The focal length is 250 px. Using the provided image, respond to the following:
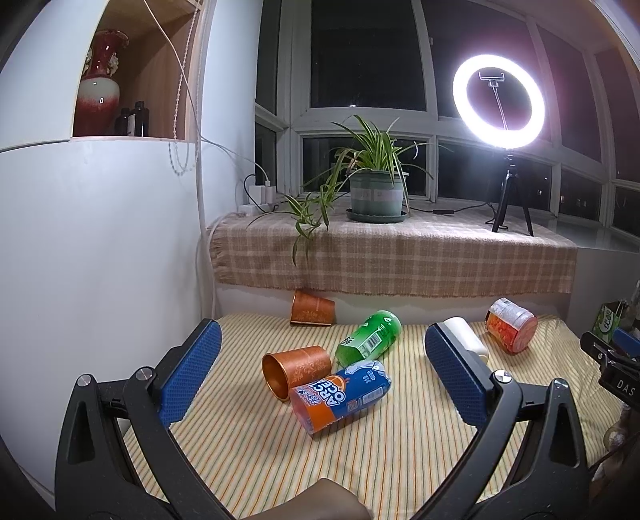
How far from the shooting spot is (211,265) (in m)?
0.534

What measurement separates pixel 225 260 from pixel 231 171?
0.859 ft

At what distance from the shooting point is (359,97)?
42.36 inches

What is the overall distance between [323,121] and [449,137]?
2.160 feet

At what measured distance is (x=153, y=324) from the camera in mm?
370

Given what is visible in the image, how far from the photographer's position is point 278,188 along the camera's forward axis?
1201mm

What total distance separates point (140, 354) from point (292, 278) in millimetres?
351

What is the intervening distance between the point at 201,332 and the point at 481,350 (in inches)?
14.90

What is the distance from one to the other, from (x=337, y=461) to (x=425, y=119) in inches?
52.65

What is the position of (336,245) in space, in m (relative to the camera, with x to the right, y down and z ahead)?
(0.031, -0.016, 0.488)

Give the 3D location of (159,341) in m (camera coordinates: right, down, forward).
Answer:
(-0.314, 0.171, 0.382)

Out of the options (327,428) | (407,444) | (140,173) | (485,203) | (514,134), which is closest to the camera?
(407,444)

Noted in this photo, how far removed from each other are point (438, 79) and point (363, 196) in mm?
1043

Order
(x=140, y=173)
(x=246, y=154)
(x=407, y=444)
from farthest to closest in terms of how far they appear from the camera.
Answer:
(x=246, y=154), (x=140, y=173), (x=407, y=444)

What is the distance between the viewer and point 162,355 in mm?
384

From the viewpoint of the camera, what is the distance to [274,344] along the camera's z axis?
443 mm

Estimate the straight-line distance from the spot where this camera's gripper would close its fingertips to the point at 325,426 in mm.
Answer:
207

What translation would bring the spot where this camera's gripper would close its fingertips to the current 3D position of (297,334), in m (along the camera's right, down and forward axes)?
(-0.047, 0.129, 0.346)

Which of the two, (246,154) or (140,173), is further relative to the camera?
(246,154)

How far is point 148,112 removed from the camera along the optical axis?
1.371 feet

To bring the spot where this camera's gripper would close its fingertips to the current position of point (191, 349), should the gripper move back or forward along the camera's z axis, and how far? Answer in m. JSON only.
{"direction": "back", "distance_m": 0.050}

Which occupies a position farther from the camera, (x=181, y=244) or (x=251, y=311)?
(x=251, y=311)

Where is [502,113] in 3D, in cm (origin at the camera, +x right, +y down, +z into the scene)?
(46.6, -35.8, 42.3)

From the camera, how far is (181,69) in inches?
14.52

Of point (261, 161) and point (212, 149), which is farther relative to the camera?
point (261, 161)

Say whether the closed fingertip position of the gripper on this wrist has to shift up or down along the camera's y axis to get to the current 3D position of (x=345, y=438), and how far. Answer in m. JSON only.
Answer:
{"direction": "down", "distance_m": 0.199}

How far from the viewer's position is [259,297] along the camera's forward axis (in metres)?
0.553
